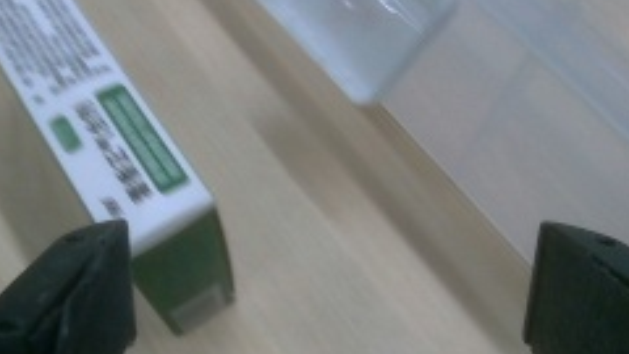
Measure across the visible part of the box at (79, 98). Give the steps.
Actual size ≈ 2.6 cm
Edges: (38, 125), (122, 71)
Size in pixels = √((122 - 38)² + (125 - 71)²) = 100 px
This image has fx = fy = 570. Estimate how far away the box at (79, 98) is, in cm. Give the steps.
Depth = focal length × actual size / size in pixels = 570 × 2.6 / 100 = 14.8 cm
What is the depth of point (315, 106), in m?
0.27
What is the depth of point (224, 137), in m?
0.26
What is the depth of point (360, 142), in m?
0.26
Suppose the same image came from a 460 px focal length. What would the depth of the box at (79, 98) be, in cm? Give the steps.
Depth = focal length × actual size / size in pixels = 460 × 2.6 / 100 = 12.0 cm
